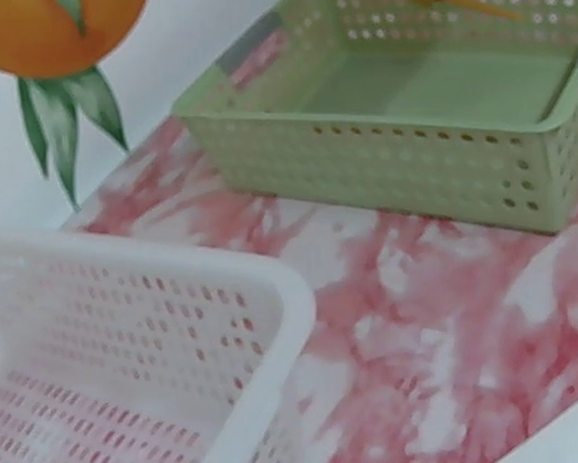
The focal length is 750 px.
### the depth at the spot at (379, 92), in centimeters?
Depth: 60.2 centimeters.

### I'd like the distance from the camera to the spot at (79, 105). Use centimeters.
68.3 centimeters.

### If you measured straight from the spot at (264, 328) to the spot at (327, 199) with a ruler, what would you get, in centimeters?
I'd say 20.0 centimeters.

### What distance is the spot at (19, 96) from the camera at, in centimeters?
Close to 63.0 centimeters.

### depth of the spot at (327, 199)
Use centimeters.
52.2 centimeters, roughly.

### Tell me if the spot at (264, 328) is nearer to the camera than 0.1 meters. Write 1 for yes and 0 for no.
0

